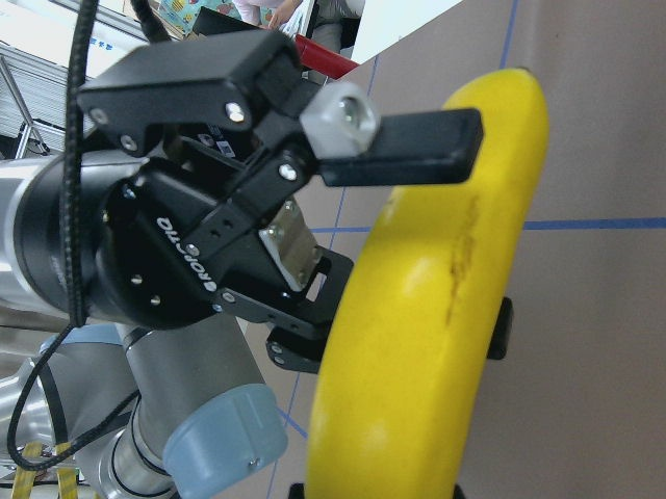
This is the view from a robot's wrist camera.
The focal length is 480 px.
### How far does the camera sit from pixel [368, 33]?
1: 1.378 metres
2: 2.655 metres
1

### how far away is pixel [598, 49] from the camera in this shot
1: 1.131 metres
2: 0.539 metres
2

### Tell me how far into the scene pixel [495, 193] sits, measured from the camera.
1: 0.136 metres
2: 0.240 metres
1

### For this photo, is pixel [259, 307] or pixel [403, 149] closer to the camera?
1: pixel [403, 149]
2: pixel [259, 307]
1

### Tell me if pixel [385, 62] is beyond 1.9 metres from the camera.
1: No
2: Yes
1

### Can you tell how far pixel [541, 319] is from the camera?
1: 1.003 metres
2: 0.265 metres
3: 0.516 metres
3

